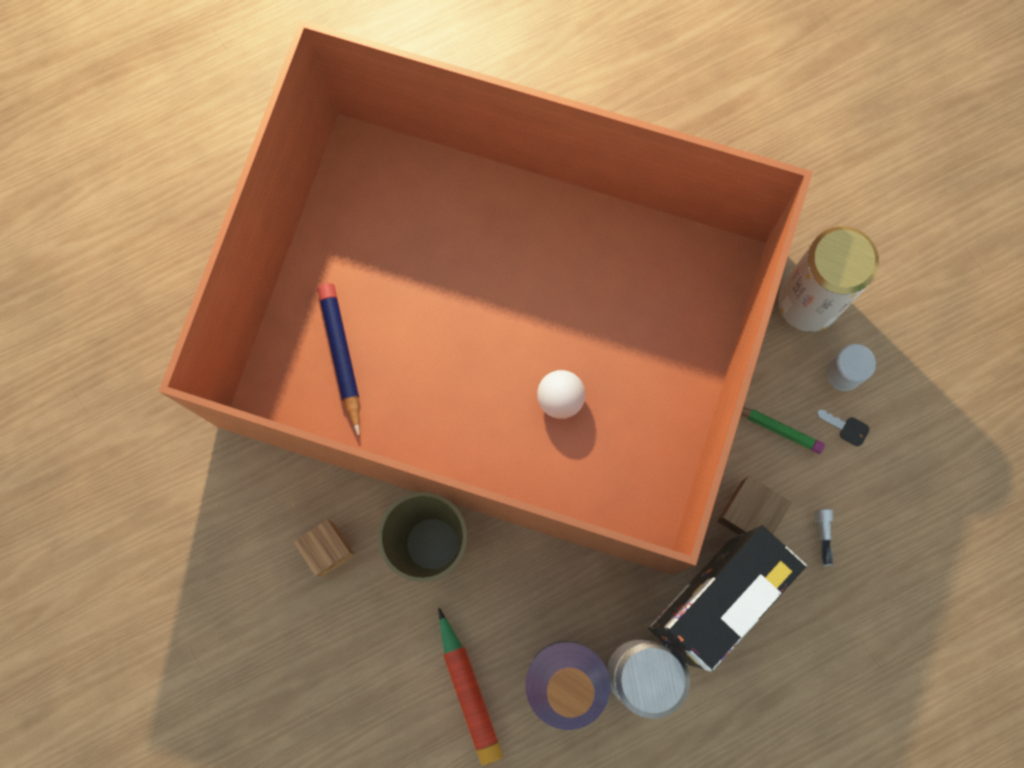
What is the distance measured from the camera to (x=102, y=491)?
1.074 metres

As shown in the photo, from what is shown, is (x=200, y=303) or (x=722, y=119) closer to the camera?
(x=200, y=303)

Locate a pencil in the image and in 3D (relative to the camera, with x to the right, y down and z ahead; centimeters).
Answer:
(783,430), at (22.5, 3.9, 106.0)

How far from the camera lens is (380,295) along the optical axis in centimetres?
109.6

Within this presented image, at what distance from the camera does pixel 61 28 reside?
1.153m

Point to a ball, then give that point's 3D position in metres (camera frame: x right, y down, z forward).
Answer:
[561, 394], at (0.040, 0.009, 1.037)

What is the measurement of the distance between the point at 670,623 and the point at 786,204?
0.341 m

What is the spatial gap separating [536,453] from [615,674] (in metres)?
0.222

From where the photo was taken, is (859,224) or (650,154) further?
(859,224)

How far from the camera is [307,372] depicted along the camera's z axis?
3.561ft

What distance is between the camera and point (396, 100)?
1.050 metres

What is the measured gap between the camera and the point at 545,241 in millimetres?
1102

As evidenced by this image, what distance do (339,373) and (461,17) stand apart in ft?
1.126

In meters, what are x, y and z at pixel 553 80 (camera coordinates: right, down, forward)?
(0.037, -0.269, 1.132)

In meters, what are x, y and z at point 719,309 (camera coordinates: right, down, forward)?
(0.177, -0.063, 1.087)

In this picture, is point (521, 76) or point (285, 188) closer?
point (285, 188)

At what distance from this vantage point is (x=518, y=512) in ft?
3.055

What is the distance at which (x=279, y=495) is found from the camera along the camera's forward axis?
3.509 feet

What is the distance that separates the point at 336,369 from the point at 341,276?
8.5 cm
